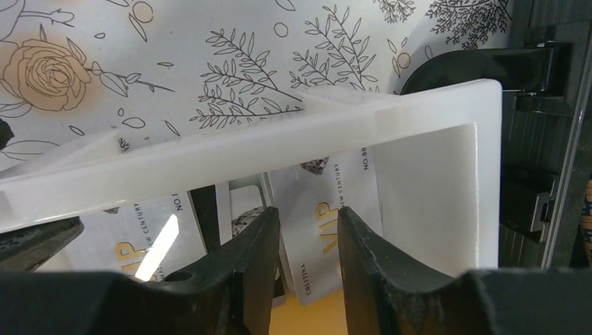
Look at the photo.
Q1. what is distance of the surface at (248, 211) to the camera
Answer in a sentence.
A1. Relative to the camera, the surface at (248, 211) sits at a depth of 16.0 centimeters.

Q2. Give me the range from the camera to the surface at (53, 84). Answer in a sentence.
A2. Judging by eye, the surface at (53, 84) is 13.5 centimeters from the camera.

Q3. What's the 3D distance the surface at (296, 54) to the surface at (53, 84)? Answer in a sentence.
A3. Measured in 3D, the distance from the surface at (296, 54) to the surface at (53, 84) is 9.8 centimeters.

Q4. What's the distance between the surface at (487, 51) and the surface at (233, 187)? Answer in a sentence.
A4. The actual distance between the surface at (487, 51) and the surface at (233, 187) is close to 12.5 centimeters.

Q5. Is the surface at (448, 195) farther from the camera than the surface at (233, 187), or is it the other way around? Answer in a sentence.
A5. Given the surface at (448, 195) and the surface at (233, 187), the farther one from the lens is the surface at (233, 187).

Q6. How far does the surface at (87, 8) sit from the surface at (448, 195)? Answer in a sentence.
A6. The 3D distance between the surface at (448, 195) and the surface at (87, 8) comes to 14.7 centimeters.

Q7. Could you estimate how far the surface at (487, 51) is from the camera? Answer in a sentence.
A7. The distance from the camera to the surface at (487, 51) comes out to 13.9 centimeters.

